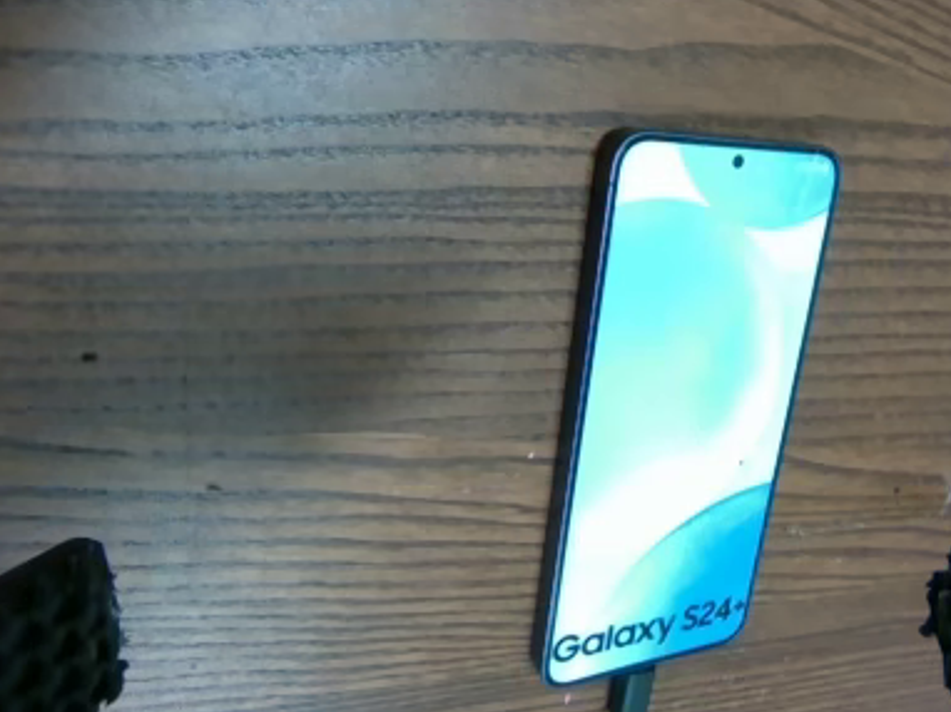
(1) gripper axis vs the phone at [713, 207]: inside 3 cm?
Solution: no
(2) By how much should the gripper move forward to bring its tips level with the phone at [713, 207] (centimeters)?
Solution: approx. 12.4 cm
